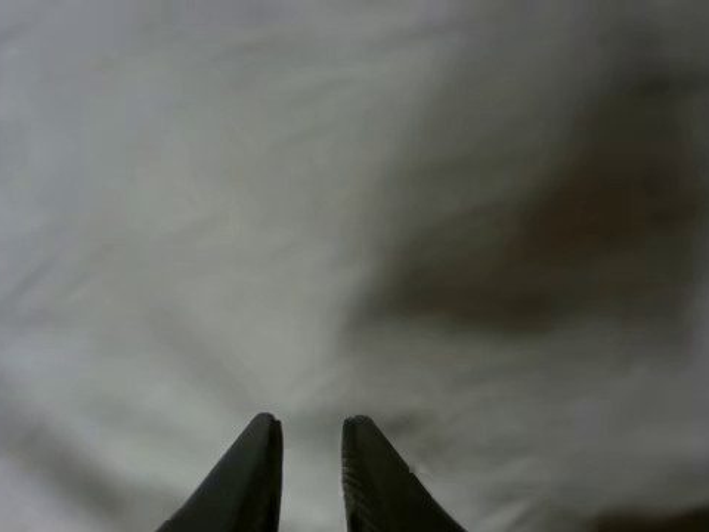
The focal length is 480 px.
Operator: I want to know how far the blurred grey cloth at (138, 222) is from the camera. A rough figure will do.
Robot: About 16cm.
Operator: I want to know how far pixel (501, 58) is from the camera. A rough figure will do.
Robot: About 11cm.
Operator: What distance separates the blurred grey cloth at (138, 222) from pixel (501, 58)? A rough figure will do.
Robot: About 12cm.
